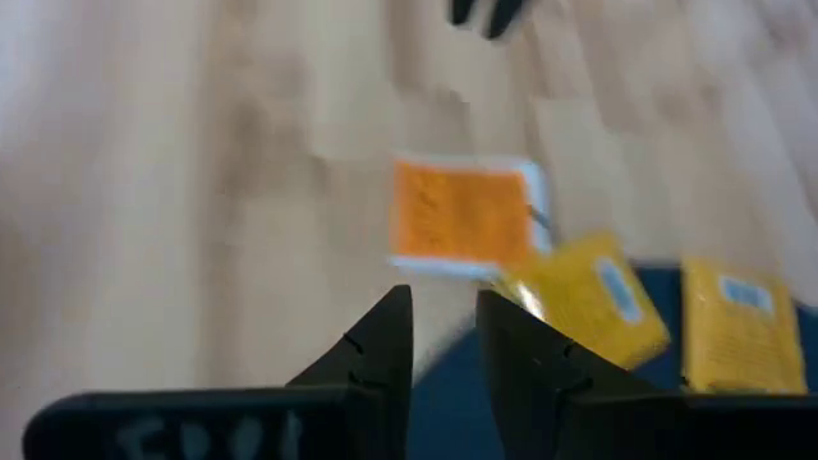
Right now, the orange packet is 10.9 centimetres from the gripper tips.
